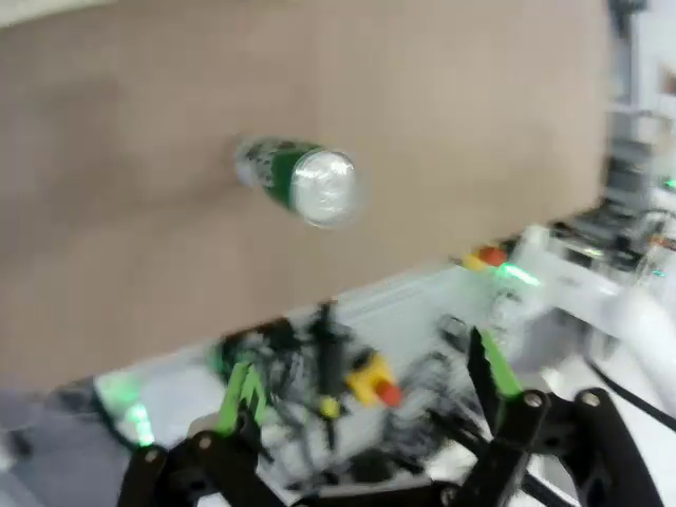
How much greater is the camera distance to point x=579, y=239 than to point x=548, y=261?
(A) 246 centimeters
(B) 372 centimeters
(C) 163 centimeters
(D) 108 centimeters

C

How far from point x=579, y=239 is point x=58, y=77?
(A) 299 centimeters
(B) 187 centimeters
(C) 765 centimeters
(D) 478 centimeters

A

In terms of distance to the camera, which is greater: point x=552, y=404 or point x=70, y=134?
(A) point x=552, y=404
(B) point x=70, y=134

B

